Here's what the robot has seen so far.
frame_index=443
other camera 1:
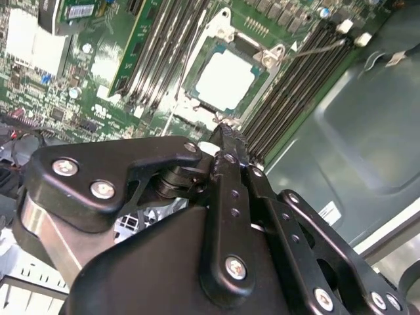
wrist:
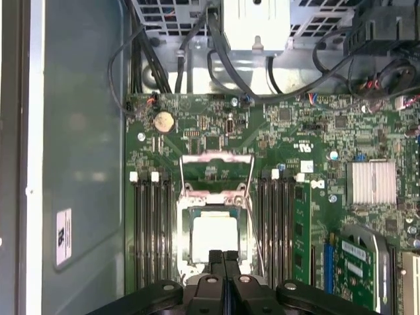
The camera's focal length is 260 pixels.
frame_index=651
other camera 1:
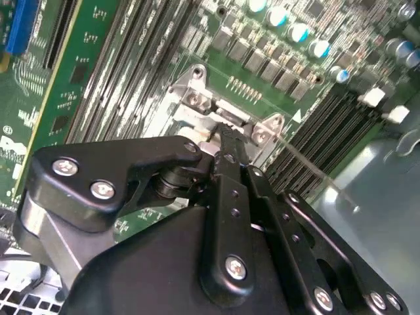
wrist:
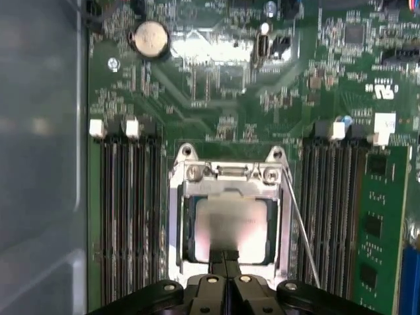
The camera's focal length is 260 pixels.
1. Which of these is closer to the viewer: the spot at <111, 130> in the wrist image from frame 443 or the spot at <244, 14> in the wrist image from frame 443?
the spot at <244, 14> in the wrist image from frame 443
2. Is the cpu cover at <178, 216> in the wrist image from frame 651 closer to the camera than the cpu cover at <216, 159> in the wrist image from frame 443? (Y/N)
Y
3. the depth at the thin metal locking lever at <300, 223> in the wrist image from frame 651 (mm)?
163 mm
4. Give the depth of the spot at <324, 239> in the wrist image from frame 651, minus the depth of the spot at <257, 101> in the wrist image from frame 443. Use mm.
-89 mm
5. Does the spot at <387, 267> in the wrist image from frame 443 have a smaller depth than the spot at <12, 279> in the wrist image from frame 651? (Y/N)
N
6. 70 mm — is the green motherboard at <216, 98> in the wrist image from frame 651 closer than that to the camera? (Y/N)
N
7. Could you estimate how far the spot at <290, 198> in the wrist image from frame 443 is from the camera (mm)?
261 mm
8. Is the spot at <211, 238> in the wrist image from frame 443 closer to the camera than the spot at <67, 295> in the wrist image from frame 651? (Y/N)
N
